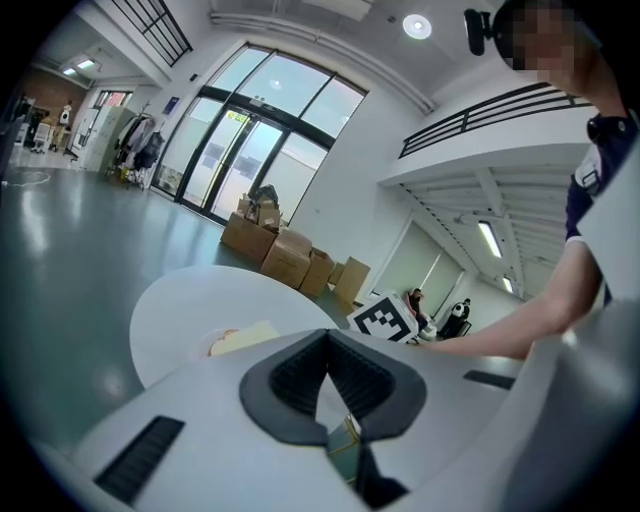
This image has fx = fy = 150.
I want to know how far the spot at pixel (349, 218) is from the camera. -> 3.0 meters
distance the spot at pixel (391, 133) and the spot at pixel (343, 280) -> 3.4 meters
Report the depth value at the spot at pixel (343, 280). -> 3.1 meters
